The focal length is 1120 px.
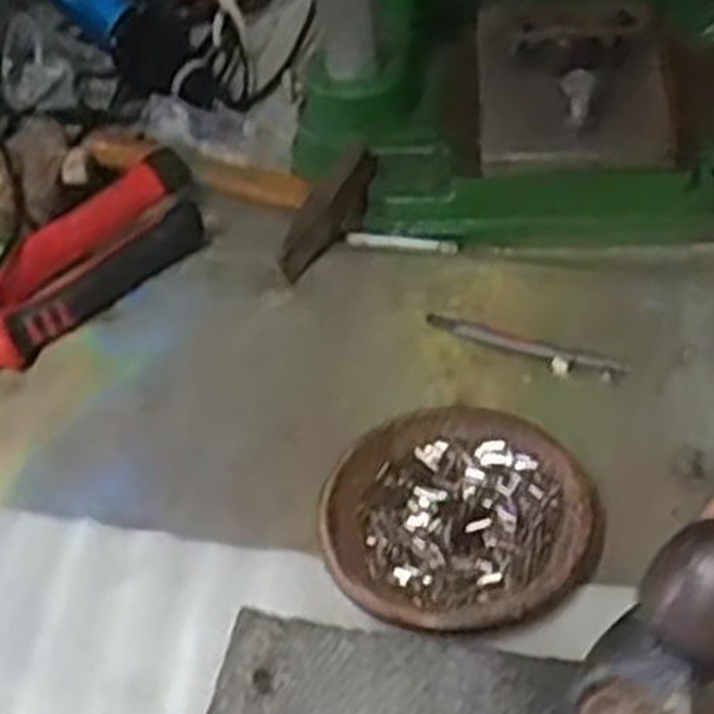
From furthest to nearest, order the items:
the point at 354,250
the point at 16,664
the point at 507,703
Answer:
the point at 354,250
the point at 16,664
the point at 507,703

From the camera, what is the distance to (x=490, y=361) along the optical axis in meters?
0.54

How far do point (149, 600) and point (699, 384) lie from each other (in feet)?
0.86

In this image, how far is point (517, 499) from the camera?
464 millimetres

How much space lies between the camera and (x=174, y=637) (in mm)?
443

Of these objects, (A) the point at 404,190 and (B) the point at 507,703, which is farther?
(A) the point at 404,190

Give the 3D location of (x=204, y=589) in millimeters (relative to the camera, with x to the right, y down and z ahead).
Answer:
(-62, 96, 458)

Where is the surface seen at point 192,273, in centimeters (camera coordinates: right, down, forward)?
(-8.5, -4.2, 61.3)

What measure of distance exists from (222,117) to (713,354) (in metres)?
0.33

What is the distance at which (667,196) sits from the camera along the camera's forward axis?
23.27 inches

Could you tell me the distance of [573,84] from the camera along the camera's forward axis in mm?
590

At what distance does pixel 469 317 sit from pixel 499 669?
0.788ft

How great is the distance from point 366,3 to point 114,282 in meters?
0.20

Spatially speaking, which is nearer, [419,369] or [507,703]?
[507,703]

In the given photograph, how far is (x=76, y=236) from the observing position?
2.004 feet

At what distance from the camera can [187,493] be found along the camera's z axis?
0.51 meters

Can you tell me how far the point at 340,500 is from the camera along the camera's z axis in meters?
0.47

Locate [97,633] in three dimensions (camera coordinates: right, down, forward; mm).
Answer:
(-104, 112, 450)

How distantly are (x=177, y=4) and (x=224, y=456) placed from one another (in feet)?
1.34

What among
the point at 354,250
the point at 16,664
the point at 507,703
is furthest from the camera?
the point at 354,250

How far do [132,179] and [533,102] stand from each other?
0.22 metres

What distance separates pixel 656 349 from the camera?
52.4cm
